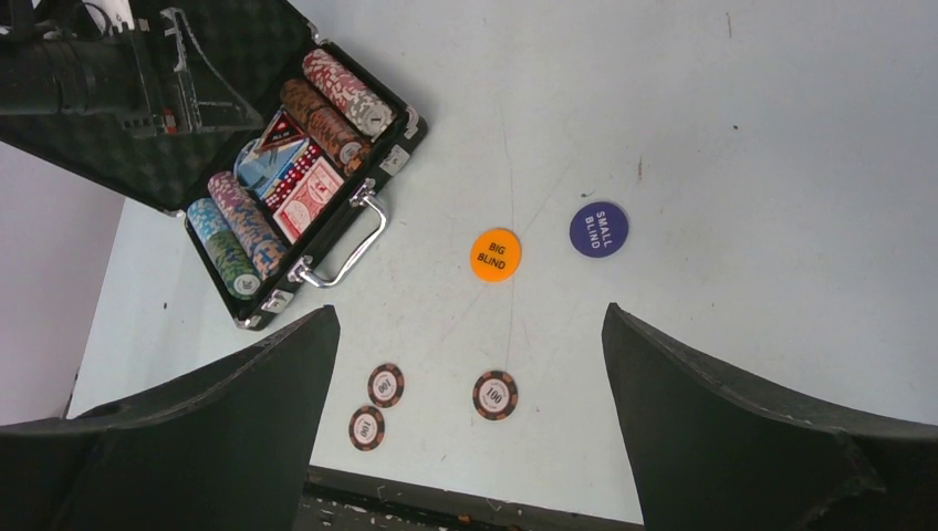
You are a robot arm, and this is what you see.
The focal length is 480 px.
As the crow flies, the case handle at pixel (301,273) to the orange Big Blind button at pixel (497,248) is 21.1 centimeters.
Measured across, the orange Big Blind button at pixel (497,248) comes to 4.7 centimeters.
